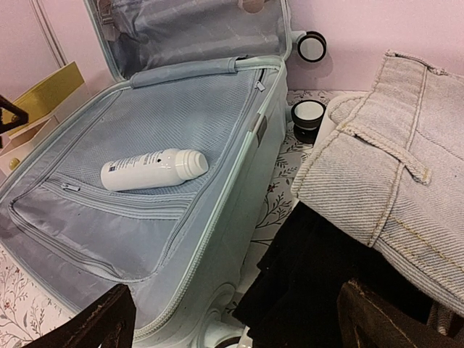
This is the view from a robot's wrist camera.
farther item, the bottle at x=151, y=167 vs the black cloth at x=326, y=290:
bottle
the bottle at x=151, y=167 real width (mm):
41
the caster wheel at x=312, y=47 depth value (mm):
408
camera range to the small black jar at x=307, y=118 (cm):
34
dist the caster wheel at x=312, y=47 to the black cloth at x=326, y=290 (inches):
17
